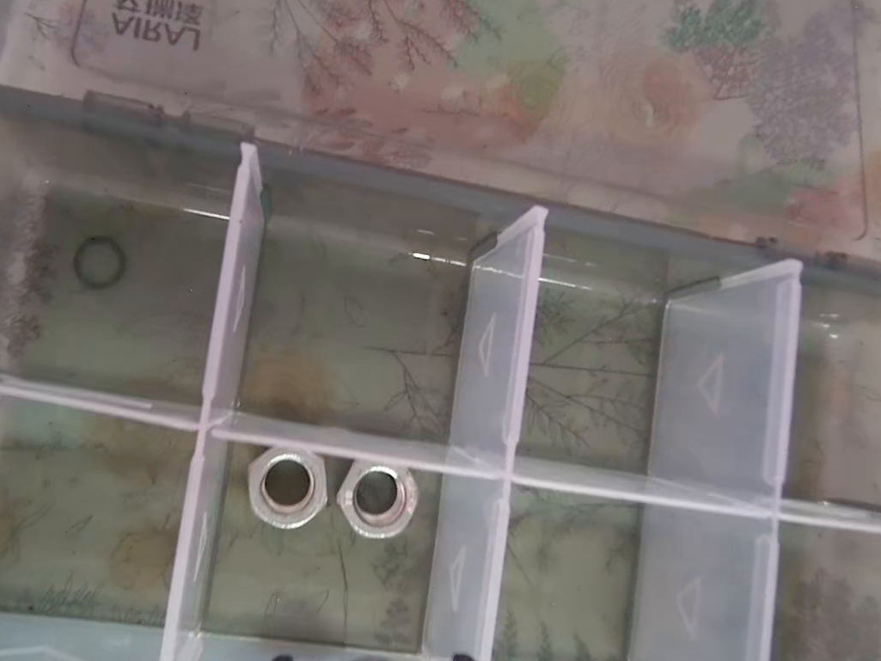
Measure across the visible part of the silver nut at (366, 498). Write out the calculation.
Real size ≈ 2.4 cm
Opposite edges: (338, 493), (416, 508)
Size in pixels = √((416 − 338)² + (508 − 493)²) = 79 px
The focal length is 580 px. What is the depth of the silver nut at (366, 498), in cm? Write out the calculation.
Distance from the camera = focal length × real size ÷ size in pixels = 580 × 2.4 ÷ 79 = 17.6 cm
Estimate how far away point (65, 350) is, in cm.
18.0
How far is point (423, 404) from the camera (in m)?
0.194
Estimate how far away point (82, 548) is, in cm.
17.8
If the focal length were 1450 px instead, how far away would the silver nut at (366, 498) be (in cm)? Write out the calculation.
Distance from the camera = focal length × real size ÷ size in pixels = 1450 × 2.4 ÷ 79 = 44.1 cm
